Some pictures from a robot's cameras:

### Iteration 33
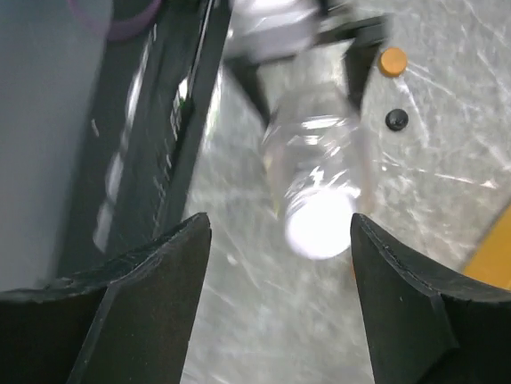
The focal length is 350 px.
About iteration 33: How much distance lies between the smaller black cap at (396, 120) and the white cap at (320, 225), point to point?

34.1 cm


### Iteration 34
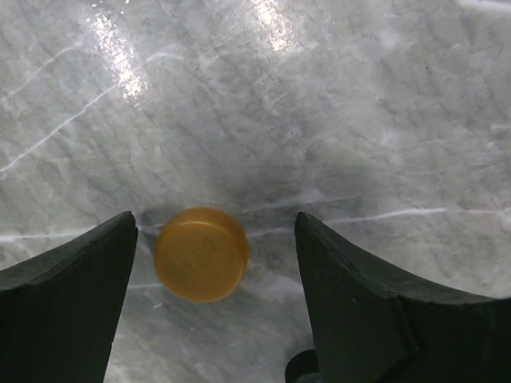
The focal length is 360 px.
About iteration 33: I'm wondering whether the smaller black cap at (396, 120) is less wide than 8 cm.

yes


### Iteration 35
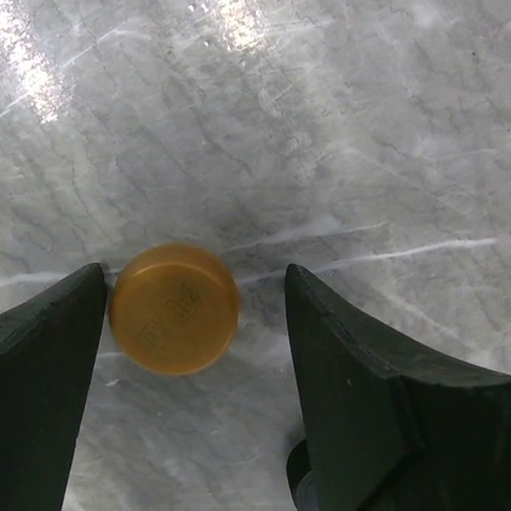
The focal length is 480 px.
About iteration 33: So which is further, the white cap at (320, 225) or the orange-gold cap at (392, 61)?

the orange-gold cap

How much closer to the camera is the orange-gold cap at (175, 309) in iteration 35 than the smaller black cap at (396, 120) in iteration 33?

35.1 cm

